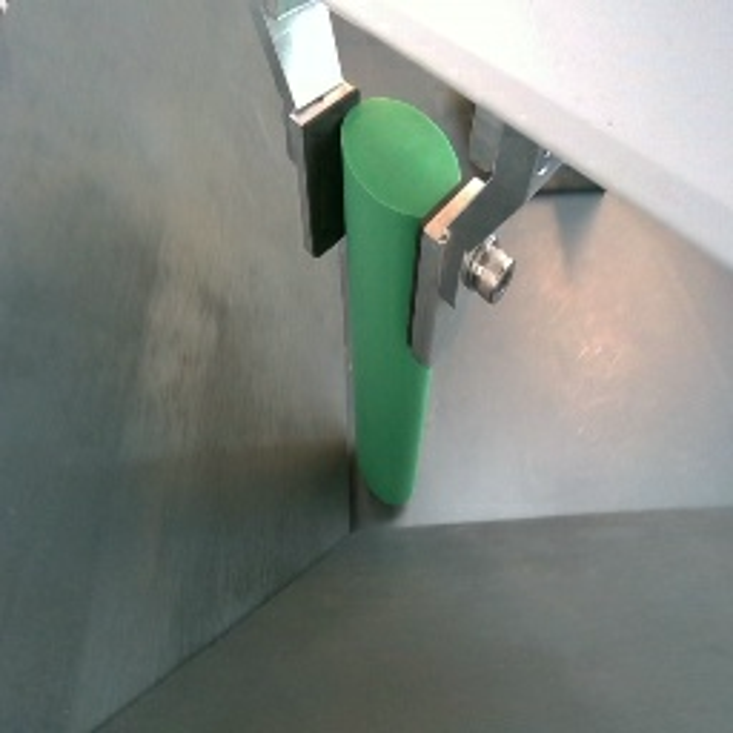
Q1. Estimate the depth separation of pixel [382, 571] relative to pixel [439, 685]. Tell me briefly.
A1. Depth difference is 2.4 inches.

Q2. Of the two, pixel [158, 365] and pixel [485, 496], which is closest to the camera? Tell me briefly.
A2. Pixel [158, 365] sits closer.

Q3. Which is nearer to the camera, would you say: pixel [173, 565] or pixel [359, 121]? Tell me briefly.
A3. pixel [359, 121]

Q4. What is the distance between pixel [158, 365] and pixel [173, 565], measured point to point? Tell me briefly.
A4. It comes to 2.4 inches.

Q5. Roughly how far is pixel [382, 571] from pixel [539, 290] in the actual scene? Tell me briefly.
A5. ~8.0 inches

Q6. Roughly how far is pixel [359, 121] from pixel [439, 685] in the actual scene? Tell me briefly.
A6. About 5.2 inches, straight-line.

